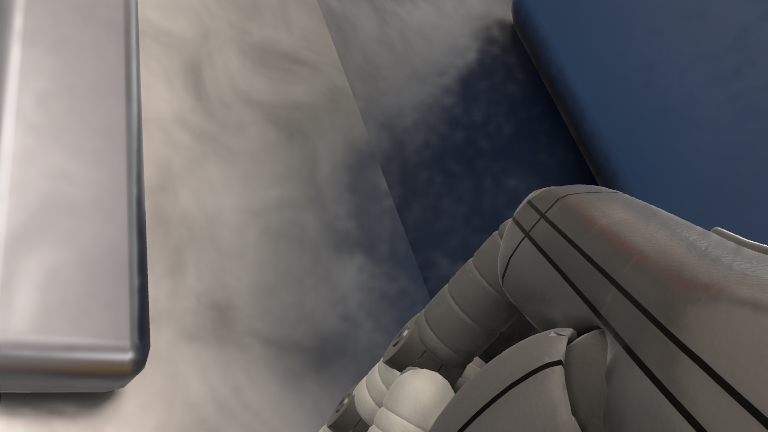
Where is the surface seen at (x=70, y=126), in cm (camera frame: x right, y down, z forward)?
(-11.7, -3.3, 24.0)

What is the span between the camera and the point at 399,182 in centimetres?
48.6

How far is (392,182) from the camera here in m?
0.480

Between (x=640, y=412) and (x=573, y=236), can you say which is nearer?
(x=640, y=412)

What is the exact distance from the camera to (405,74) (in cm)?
58.2

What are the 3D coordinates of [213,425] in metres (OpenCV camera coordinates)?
(-0.065, 0.080, 0.247)

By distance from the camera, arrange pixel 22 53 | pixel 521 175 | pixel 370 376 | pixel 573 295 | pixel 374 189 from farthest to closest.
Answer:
pixel 521 175 → pixel 374 189 → pixel 22 53 → pixel 370 376 → pixel 573 295

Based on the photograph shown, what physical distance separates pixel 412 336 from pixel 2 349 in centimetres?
13.1

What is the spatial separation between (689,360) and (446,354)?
0.222 feet

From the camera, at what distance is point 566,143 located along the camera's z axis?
2.449ft

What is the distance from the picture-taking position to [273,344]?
0.285 metres

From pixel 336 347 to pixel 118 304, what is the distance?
11.8 centimetres

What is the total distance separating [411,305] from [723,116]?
1.392 ft

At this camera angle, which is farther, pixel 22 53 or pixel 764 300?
pixel 22 53

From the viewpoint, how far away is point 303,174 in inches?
14.07

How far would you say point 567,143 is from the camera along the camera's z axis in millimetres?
749

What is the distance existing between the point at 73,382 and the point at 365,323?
15.2 centimetres

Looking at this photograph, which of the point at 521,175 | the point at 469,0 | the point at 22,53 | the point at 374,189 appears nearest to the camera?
the point at 22,53

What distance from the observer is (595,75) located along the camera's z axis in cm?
71.0

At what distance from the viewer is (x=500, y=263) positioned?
0.108 m

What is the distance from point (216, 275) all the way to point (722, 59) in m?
0.547

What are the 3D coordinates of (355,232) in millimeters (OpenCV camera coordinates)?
(-16, 9, 360)
